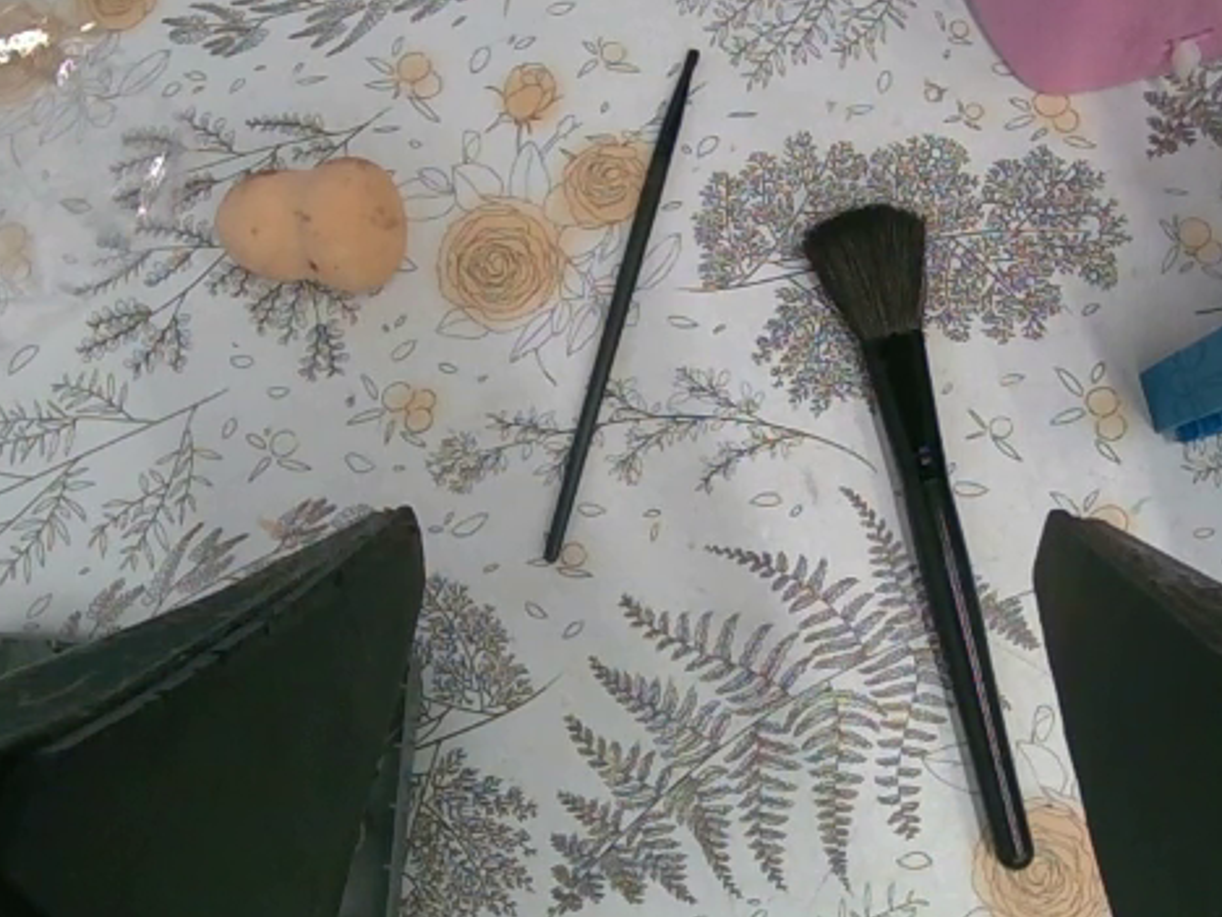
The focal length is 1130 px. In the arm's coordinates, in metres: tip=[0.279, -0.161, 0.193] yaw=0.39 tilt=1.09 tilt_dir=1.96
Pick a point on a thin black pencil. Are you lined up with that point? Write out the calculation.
Thin black pencil: at (672, 113)
Spot straight below the gripper: (734, 600)
Offset right in the image ≈ -0.019 m
Offset up in the image ≈ 0.149 m
Image right, in the arm's axes = (cos(yaw), sin(yaw)) = (cos(0.39), sin(0.39)) = (0.925, 0.380)
Image up, in the arm's axes = (-sin(yaw), cos(yaw)) = (-0.380, 0.925)
Move = offset right * image right + offset up * image up = -0.019 * (0.925, 0.380) + 0.149 * (-0.380, 0.925) = (-0.074, 0.131) m
New position = tip + move = (0.279, -0.161) + (-0.074, 0.131) = (0.205, -0.030) m
Distance to move = sqrt((-0.074)^2 + 0.131^2) = 0.150 m
Lined up (within 0.02 m)? 0.150 >= 0.02, so no
